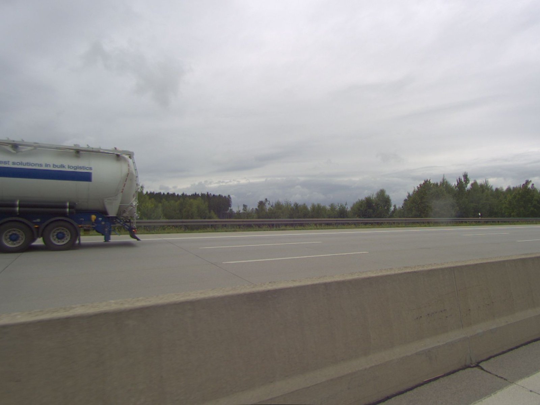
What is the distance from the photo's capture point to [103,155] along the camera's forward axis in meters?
13.1

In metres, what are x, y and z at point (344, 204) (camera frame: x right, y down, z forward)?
(16.78, 0.39, 74.74)

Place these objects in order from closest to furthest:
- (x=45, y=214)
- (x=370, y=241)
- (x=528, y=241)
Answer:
(x=45, y=214) → (x=370, y=241) → (x=528, y=241)

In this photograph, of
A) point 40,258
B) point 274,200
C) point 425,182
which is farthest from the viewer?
point 274,200

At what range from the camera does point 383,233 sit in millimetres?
19829

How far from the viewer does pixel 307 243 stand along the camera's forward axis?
568 inches

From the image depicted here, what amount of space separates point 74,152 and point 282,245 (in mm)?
8646

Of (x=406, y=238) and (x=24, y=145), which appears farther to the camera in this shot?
(x=406, y=238)

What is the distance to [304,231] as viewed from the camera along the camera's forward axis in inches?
798

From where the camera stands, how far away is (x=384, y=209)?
79.0 meters

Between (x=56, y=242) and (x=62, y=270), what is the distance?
5901 mm

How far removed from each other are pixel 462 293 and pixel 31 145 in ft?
45.5

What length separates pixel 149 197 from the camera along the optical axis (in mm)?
13763

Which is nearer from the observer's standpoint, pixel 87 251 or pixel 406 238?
pixel 87 251

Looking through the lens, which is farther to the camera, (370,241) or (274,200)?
(274,200)

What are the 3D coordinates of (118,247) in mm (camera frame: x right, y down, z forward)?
(-5542, 1601, 12286)

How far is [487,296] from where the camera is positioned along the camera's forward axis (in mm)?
3552

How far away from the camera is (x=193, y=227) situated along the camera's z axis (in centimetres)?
2073

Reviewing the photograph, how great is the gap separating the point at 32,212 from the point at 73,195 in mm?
1395

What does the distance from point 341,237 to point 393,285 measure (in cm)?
1443

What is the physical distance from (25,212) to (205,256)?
6.78 metres

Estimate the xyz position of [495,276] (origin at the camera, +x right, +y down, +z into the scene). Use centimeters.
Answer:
(257, 81, 373)

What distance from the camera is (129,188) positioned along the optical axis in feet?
43.5
